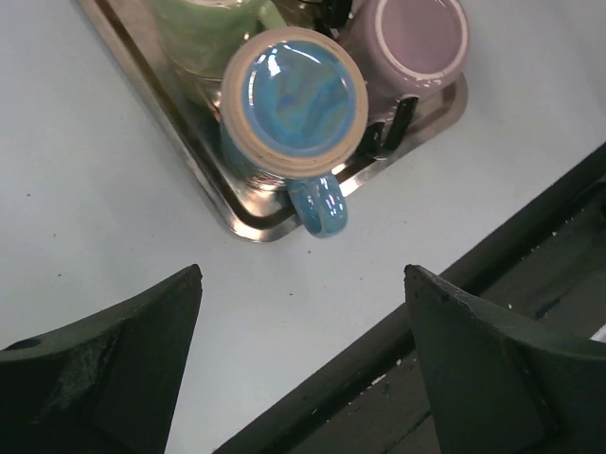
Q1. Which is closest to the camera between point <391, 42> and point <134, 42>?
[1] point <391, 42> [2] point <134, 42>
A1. 1

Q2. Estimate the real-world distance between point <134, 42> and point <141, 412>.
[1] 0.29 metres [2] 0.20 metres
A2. 1

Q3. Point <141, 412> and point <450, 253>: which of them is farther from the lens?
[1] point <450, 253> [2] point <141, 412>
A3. 1

